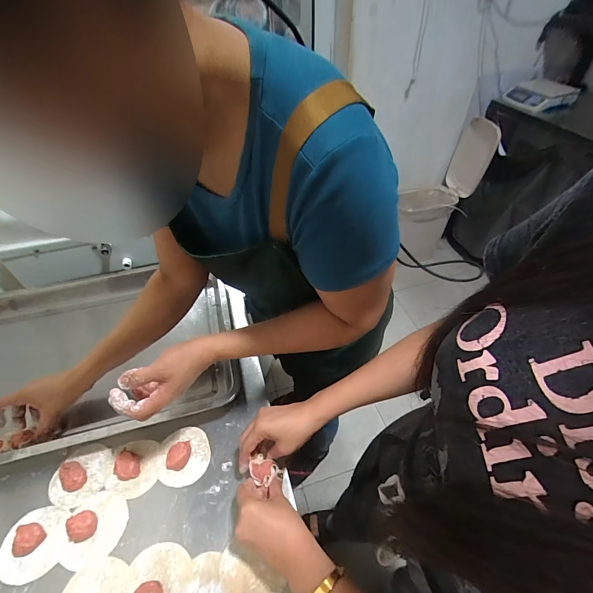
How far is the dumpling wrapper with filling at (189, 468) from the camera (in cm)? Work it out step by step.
Opposite edges: (184, 427), (184, 487)
Actual span ≈ 9.2 cm
Apparent span = 487 − 427 = 60 px
Focal length ≈ 310 px
Distance from the camera = focal length × actual span ÷ apparent span = 310 × 9.2 ÷ 60 = 47.5 cm
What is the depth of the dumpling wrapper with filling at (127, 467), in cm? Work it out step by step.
Opposite edges: (132, 441), (132, 499)
Actual span ≈ 8.7 cm
Apparent span = 499 − 441 = 58 px
Distance from the camera = focal length × actual span ÷ apparent span = 310 × 8.7 ÷ 58 = 46.5 cm
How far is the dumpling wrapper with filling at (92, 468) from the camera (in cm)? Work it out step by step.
Opposite edges: (48, 497), (113, 454)
Actual span ≈ 11.7 cm
Apparent span = √((113 − 48)² + (497 − 454)²) = 78 px
Distance from the camera = focal length × actual span ÷ apparent span = 310 × 11.7 ÷ 78 = 46.5 cm
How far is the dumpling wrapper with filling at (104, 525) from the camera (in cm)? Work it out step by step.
Opposite edges: (122, 496), (63, 567)
Actual span ≈ 12.4 cm
Apparent span = √((122 − 63)² + (567 − 496)²) = 92 px
Distance from the camera = focal length × actual span ÷ apparent span = 310 × 12.4 ÷ 92 = 41.8 cm
